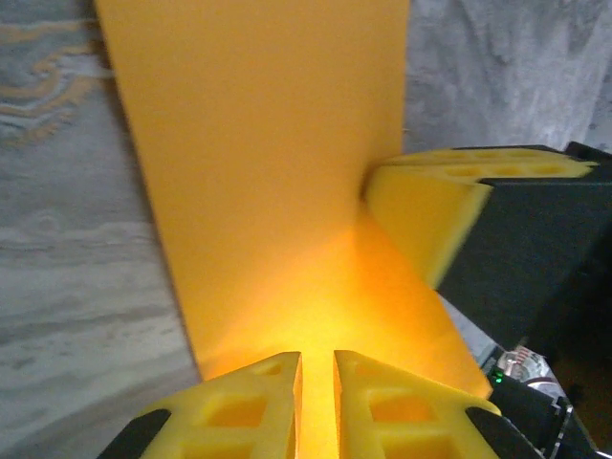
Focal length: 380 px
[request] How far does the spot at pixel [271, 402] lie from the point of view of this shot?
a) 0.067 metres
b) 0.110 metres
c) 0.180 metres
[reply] a
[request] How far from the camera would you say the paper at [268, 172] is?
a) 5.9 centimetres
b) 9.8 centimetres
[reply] b
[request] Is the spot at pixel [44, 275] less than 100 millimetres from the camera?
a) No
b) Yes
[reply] b
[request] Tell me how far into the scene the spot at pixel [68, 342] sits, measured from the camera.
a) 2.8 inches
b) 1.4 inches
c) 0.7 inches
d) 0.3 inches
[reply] a
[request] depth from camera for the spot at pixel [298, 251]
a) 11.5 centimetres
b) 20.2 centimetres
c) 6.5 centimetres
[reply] a
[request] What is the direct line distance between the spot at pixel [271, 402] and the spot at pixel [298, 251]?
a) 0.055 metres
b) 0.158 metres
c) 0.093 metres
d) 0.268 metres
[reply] a
